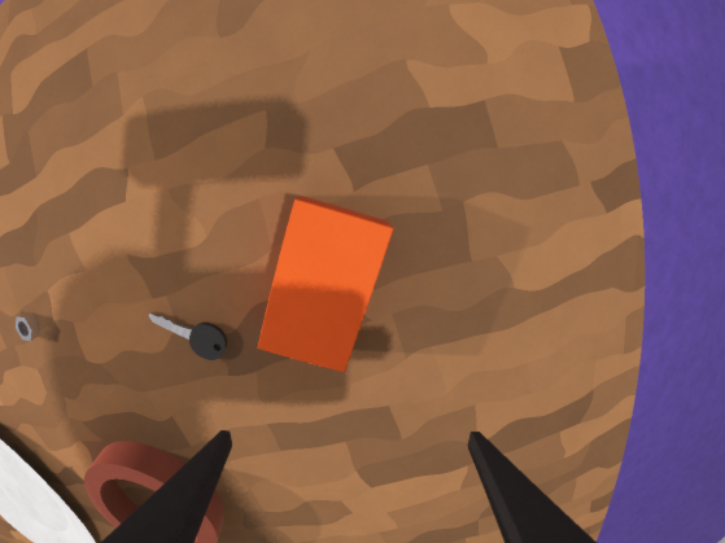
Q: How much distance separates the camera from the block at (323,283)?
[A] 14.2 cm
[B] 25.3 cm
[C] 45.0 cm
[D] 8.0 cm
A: [A] 14.2 cm
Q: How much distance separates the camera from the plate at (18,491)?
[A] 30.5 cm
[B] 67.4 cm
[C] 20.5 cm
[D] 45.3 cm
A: [C] 20.5 cm
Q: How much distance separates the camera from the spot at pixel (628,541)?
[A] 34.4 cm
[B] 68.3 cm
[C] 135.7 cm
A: [C] 135.7 cm
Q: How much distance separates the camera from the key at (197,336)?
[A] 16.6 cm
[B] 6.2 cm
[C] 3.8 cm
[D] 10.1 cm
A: [A] 16.6 cm
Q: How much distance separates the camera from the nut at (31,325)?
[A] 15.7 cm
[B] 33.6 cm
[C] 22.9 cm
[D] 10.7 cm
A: [A] 15.7 cm
